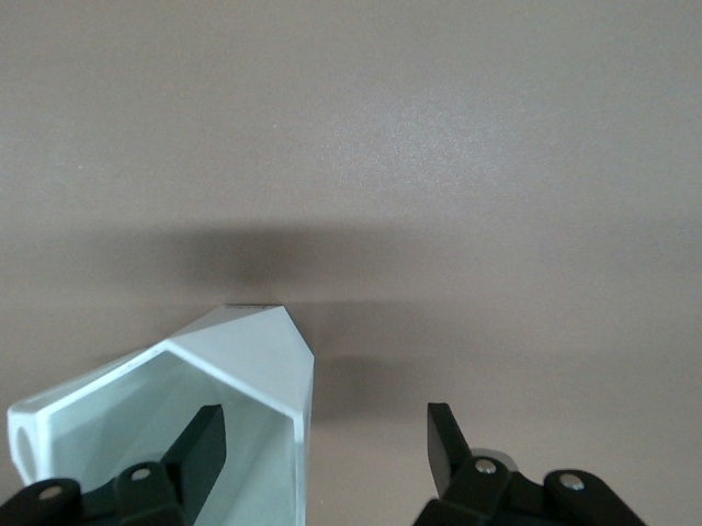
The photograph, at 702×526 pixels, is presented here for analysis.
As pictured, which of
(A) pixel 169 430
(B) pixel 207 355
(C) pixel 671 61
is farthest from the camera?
(C) pixel 671 61

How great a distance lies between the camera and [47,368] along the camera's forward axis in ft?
0.751

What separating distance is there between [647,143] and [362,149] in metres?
0.143

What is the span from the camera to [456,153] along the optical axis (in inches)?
8.34

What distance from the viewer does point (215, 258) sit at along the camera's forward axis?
8.68 inches

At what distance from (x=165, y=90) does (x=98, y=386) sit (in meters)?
0.141

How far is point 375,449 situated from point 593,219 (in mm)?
169

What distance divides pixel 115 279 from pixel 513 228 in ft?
0.687

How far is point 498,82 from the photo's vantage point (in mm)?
207

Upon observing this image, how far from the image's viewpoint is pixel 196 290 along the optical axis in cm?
22.3

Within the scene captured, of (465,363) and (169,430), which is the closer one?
(169,430)

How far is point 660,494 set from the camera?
23.9cm

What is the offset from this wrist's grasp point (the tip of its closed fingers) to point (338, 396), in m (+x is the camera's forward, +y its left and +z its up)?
(0.068, -0.002, -0.012)

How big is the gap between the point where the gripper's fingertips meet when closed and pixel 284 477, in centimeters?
4.3

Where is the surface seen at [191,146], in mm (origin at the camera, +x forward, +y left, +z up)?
(212, 81, 59)

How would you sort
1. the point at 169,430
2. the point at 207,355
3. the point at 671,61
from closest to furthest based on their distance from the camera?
1. the point at 207,355
2. the point at 169,430
3. the point at 671,61

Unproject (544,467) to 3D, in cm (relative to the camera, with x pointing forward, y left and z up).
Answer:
(23.7, -10.8, -11.4)

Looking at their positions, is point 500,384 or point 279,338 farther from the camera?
point 500,384

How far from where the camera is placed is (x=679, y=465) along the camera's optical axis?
0.236 m

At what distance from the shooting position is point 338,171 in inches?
8.41

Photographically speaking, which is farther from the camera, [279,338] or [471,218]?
[471,218]

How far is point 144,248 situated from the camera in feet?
0.720

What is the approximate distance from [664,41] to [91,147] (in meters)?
0.286

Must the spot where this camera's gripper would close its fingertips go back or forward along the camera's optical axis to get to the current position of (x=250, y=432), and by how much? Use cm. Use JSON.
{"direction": "forward", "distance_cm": 4.0}

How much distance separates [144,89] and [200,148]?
0.128 feet

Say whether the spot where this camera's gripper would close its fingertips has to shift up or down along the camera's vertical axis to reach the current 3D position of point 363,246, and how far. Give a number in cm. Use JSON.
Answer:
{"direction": "up", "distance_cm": 6.9}

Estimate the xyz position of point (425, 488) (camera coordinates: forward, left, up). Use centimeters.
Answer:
(23.9, -4.0, -12.7)
